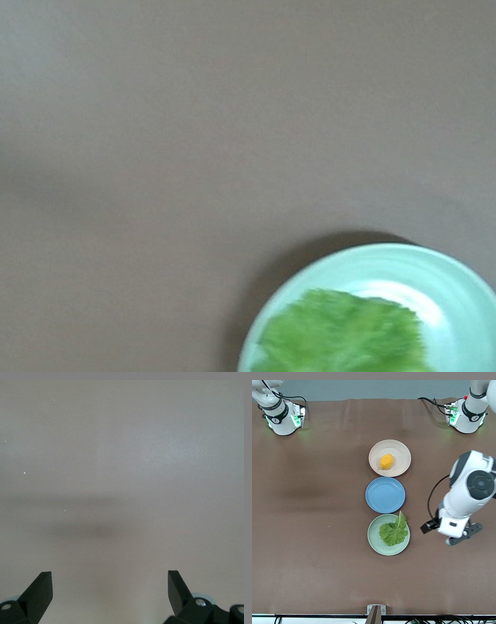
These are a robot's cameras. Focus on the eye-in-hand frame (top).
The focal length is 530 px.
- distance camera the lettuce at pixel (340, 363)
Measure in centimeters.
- Depth: 36.8cm.
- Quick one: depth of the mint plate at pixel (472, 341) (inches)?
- Approximately 15.0in.
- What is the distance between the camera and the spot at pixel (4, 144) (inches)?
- Depth: 13.7in.
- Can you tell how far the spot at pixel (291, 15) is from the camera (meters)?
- Depth: 0.366m.
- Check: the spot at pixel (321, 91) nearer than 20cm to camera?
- no
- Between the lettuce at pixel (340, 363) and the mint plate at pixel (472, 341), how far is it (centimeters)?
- Roughly 9.8cm.
